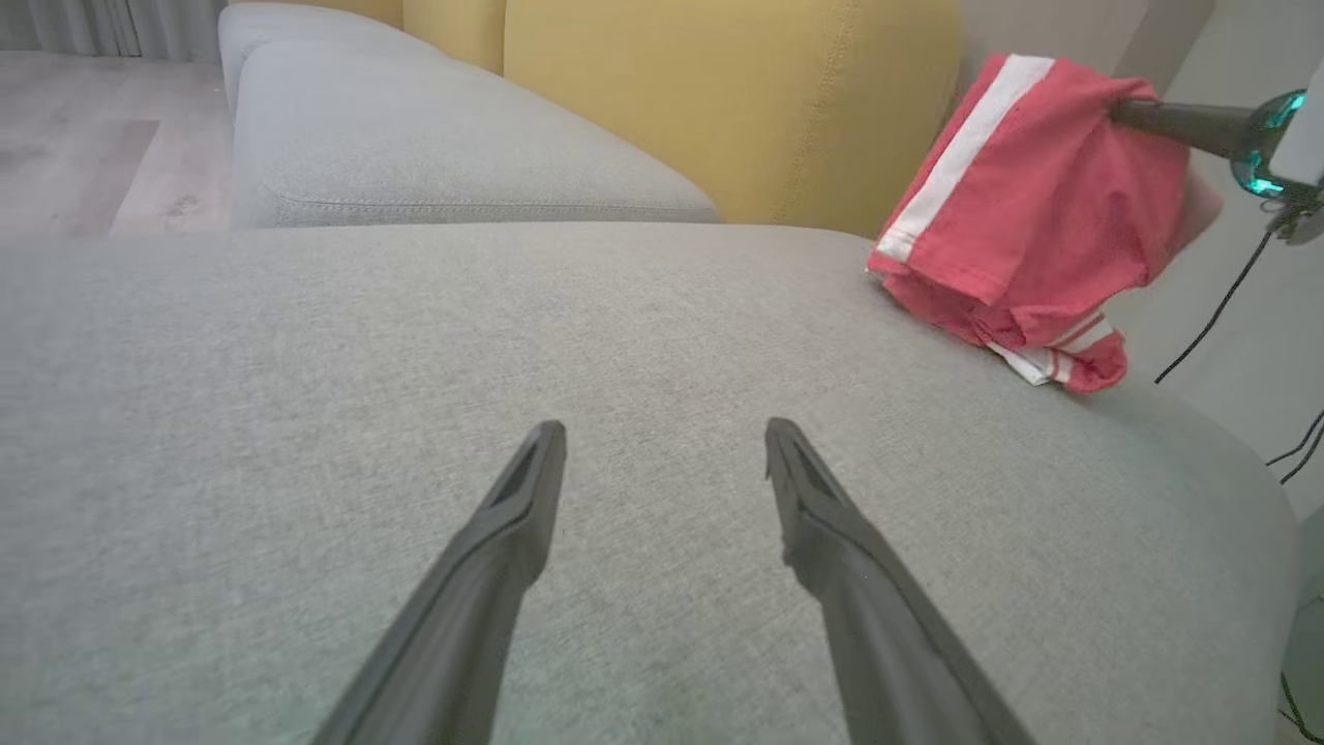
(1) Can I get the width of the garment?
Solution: 156 millimetres
